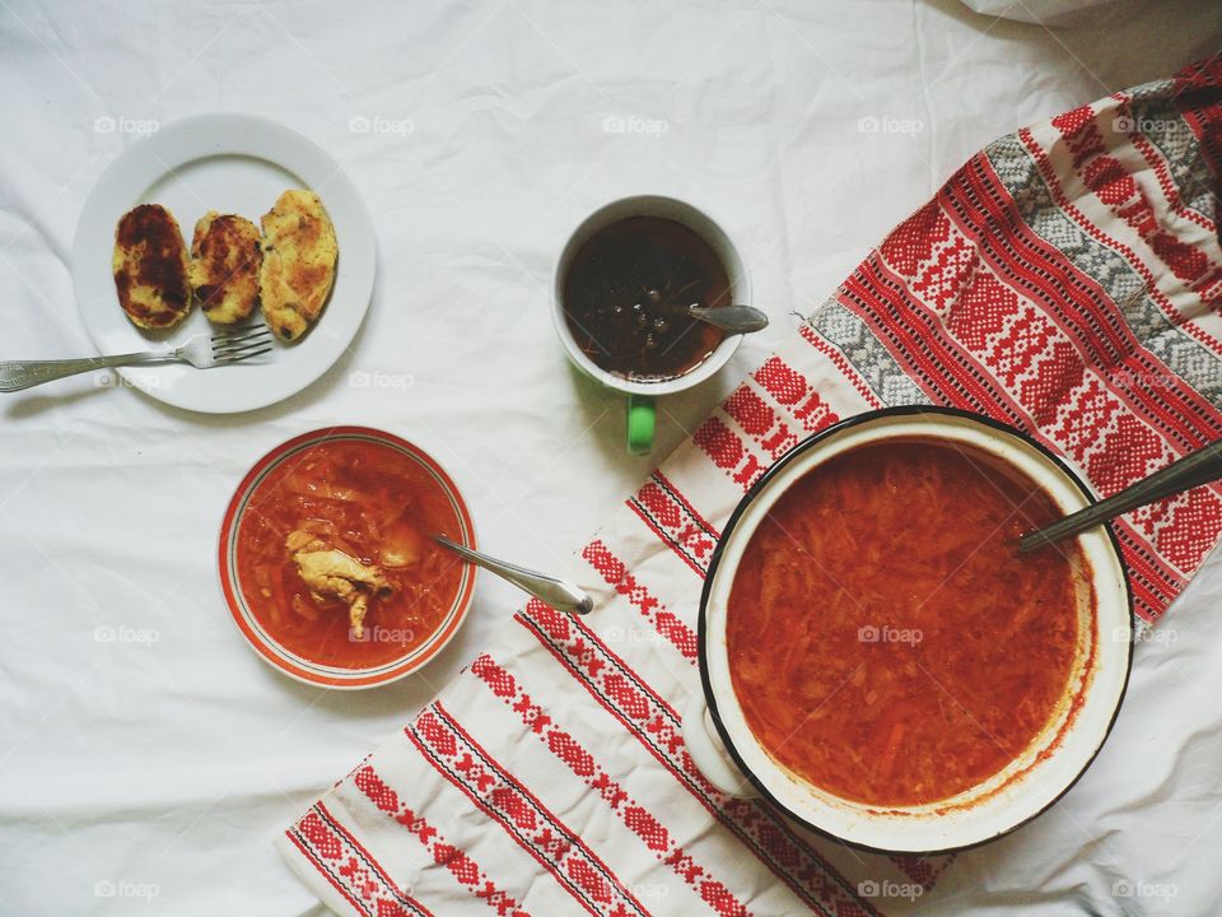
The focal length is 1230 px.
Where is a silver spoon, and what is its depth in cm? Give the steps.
Location: (527, 580)
Opposite edges: (433, 538), (592, 608)
Span in pixels = √((592 − 433)² + (608 − 538)²) = 174 px
Physical span ≈ 10.2 cm
Distance = focal length × physical span / span in pixels = 1230 × 10.2 / 174 = 72.1 cm
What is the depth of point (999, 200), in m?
0.754
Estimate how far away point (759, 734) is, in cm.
66.8
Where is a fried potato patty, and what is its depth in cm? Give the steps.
Location: (295, 263)
Opposite edges: (289, 339), (302, 191)
Span in pixels = √((302 − 289)² + (339 − 191)²) = 149 px
Physical span ≈ 9.4 cm
Distance = focal length × physical span / span in pixels = 1230 × 9.4 / 149 = 77.6 cm
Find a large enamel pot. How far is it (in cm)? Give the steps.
Location: (1031, 767)
Opposite edges: (714, 782), (1115, 541)
Span in pixels = √((1115 − 714)² + (782 − 541)²) = 468 px
Physical span ≈ 25.2 cm
Distance = focal length × physical span / span in pixels = 1230 × 25.2 / 468 = 66.2 cm
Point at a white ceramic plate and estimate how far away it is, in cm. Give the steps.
Location: (246, 191)
Opposite edges: (208, 115), (241, 410)
Span in pixels = √((241 − 208)² + (410 − 115)²) = 297 px
Physical span ≈ 19.1 cm
Distance = focal length × physical span / span in pixels = 1230 × 19.1 / 297 = 79.1 cm
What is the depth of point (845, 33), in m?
0.822
